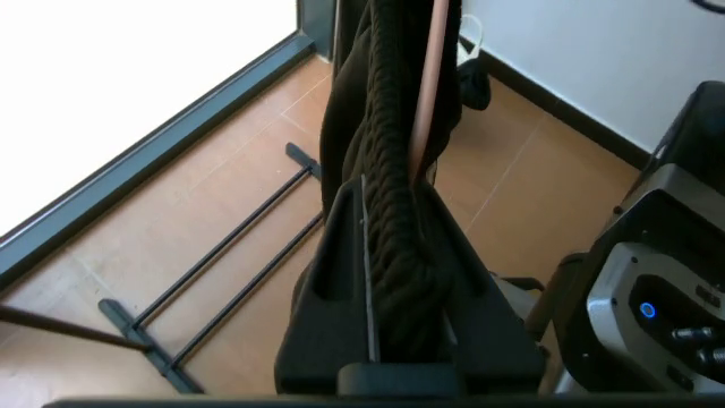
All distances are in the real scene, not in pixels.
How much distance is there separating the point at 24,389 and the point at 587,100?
79.49 inches

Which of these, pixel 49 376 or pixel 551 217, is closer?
pixel 49 376

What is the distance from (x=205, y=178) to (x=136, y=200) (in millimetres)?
217

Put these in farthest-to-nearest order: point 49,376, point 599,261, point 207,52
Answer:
point 207,52 > point 49,376 > point 599,261

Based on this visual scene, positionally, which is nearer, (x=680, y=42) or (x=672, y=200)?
(x=672, y=200)

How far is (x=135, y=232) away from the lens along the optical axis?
1114 mm

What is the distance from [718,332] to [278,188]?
1.111 m

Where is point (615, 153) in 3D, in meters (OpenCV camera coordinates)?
(1.061, -0.211, 1.507)

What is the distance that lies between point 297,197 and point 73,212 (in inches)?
25.76

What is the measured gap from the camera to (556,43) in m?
1.399

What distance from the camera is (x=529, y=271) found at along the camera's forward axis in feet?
4.158

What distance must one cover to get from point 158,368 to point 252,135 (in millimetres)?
791

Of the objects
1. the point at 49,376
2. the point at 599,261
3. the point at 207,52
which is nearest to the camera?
the point at 599,261

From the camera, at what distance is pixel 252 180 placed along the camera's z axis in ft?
4.110

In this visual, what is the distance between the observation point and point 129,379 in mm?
951

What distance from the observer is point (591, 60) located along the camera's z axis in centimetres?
134.5

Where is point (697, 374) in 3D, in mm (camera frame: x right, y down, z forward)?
(330, 166, 355)

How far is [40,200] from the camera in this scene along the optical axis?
107.4 cm

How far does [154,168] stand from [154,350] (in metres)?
0.571

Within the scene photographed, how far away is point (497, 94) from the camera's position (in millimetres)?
1619

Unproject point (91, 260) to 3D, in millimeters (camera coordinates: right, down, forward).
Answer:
(-781, 162, 1058)

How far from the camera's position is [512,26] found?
4.878ft

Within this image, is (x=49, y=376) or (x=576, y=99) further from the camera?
(x=576, y=99)
